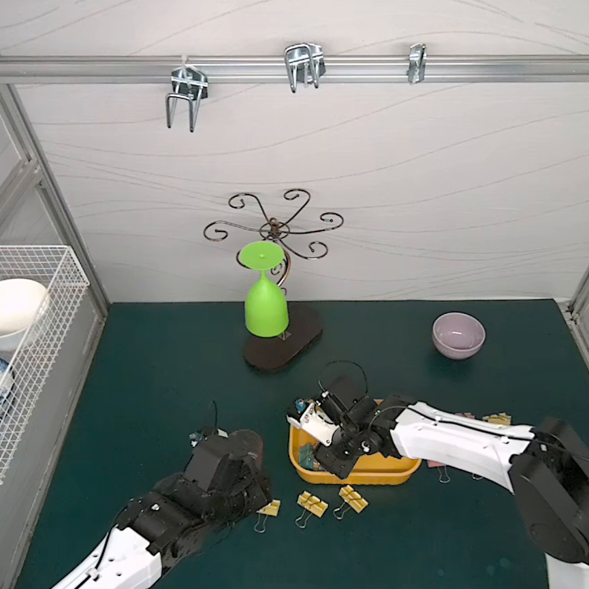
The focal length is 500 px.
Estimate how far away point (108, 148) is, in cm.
95.1
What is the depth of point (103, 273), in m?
1.165
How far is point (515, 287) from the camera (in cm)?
123.8
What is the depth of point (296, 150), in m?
0.961
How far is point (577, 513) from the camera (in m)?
0.513
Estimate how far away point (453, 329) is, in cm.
114.2
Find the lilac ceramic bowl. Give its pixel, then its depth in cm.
(457, 336), 114.6 cm
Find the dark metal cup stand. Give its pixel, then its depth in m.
(246, 223), 0.939 m
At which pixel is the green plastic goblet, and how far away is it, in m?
(267, 308), 0.914 m
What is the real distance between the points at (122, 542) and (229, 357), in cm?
63.4
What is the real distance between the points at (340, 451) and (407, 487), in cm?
20.9
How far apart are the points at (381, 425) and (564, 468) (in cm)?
22.1
